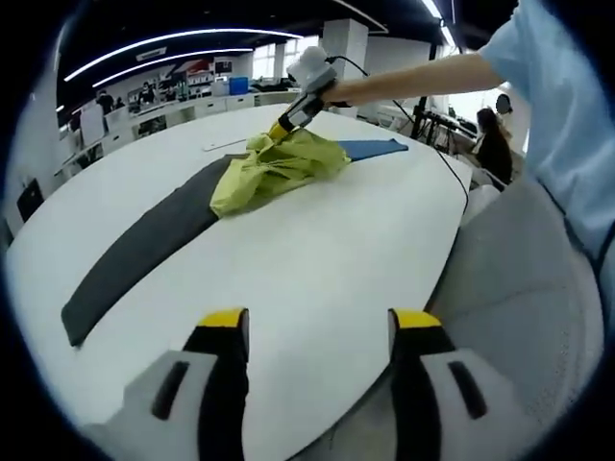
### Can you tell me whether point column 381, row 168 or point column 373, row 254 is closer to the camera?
point column 373, row 254

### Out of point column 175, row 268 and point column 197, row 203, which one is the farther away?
point column 197, row 203

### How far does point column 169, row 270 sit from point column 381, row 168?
44.1 cm

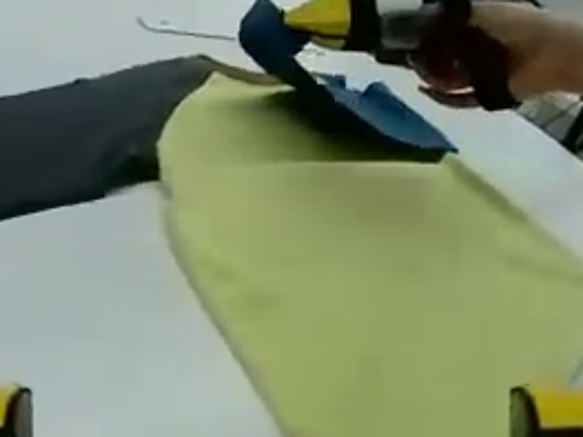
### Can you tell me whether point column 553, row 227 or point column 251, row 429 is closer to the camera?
point column 251, row 429

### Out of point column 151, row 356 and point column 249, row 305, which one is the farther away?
point column 249, row 305

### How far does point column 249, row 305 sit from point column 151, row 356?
5.7 cm

